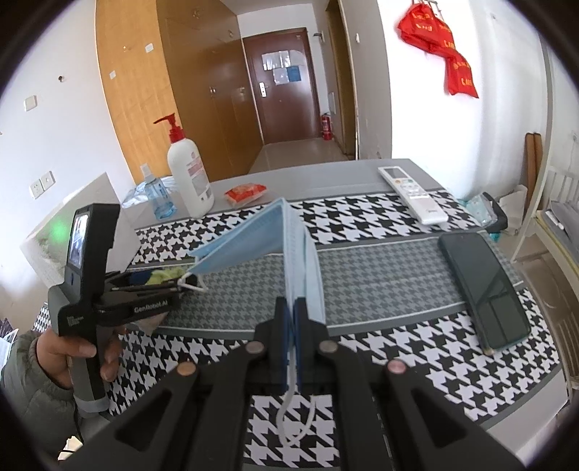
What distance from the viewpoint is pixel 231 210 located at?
38.7 cm

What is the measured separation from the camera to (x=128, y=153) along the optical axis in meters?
1.228

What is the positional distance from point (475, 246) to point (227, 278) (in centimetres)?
31.5

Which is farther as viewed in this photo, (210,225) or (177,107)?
(177,107)

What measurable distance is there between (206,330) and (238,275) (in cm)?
7.9

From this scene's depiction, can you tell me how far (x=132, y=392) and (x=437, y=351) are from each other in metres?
0.299

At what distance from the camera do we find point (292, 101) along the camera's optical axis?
3078 mm

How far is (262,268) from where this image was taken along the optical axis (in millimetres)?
260

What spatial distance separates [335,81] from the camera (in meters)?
2.139

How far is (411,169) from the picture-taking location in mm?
416

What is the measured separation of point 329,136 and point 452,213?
343.2 cm

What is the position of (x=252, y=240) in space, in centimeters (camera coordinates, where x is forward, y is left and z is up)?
(16.5, 2.8, 0.5)

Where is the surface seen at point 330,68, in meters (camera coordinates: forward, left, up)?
(2.222, -0.538, 2.380)

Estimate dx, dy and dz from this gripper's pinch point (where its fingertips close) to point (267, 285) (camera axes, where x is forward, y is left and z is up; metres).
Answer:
(0.111, 0.026, -0.006)

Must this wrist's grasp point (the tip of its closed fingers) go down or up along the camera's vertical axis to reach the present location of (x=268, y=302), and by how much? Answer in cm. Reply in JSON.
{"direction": "down", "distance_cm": 2.1}

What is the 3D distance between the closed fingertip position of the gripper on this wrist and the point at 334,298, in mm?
96

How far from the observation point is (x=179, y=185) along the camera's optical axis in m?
0.343

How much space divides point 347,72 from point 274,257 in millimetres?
2653

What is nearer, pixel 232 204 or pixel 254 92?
pixel 232 204

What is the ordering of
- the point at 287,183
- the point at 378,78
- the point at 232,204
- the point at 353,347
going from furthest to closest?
the point at 378,78, the point at 287,183, the point at 232,204, the point at 353,347

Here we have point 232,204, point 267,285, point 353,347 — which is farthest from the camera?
point 232,204

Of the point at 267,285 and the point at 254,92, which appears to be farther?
the point at 254,92

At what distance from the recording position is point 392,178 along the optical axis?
13.86 inches

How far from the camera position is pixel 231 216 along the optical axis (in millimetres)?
370

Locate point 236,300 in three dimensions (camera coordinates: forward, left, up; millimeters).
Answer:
(230, 57, -58)

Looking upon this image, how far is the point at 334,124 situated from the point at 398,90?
225.1 cm

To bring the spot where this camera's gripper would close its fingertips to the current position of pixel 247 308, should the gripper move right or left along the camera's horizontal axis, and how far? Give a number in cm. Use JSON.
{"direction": "left", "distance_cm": 4.5}
